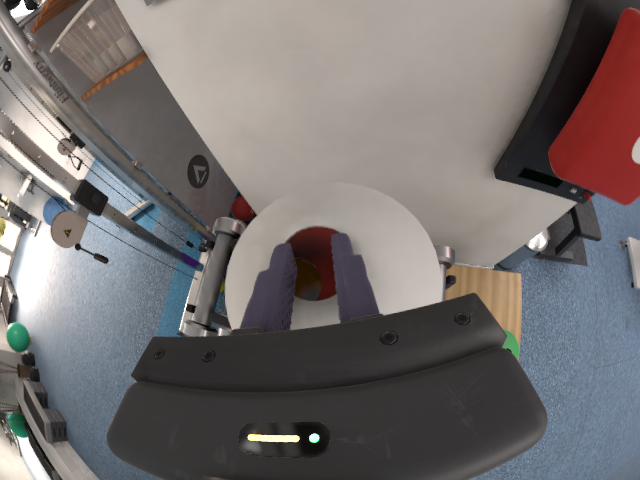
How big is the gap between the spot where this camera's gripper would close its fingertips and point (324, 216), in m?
0.025

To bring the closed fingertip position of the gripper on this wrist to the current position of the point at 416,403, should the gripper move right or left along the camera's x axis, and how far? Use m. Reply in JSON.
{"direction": "right", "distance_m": 0.023}

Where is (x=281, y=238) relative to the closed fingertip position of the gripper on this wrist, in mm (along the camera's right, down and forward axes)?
(-21, -9, 3)

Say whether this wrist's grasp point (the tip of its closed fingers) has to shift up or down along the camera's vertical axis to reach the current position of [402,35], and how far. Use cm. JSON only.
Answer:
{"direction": "up", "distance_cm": 37.8}

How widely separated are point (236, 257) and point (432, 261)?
0.165 metres

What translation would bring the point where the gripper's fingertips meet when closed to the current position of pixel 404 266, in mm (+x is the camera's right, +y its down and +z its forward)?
(62, 10, 5)

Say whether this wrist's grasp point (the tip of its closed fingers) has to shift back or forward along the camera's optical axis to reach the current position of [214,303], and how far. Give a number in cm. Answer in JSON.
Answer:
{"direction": "forward", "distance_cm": 14.7}

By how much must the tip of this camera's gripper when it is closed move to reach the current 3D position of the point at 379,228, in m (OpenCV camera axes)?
(0.045, -0.016, 0.012)

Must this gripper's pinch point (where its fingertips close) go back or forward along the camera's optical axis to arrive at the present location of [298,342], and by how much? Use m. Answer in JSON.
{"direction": "back", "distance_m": 0.092}

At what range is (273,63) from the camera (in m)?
0.420

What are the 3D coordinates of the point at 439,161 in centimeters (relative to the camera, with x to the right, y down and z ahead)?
(33.2, -21.8, 59.5)

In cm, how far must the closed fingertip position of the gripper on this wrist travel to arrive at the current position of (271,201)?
91.2

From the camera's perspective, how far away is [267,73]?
447 mm

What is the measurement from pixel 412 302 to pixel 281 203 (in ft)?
0.455

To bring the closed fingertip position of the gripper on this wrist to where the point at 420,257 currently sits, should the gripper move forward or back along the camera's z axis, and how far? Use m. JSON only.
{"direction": "forward", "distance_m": 0.019}

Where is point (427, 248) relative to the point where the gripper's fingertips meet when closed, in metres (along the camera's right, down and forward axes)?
(0.090, -0.001, 0.029)

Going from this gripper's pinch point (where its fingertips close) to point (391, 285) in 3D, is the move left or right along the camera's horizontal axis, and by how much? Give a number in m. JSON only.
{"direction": "right", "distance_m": 0.050}

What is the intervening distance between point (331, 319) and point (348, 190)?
116mm

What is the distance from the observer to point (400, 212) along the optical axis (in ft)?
0.640

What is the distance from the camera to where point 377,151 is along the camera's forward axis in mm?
626
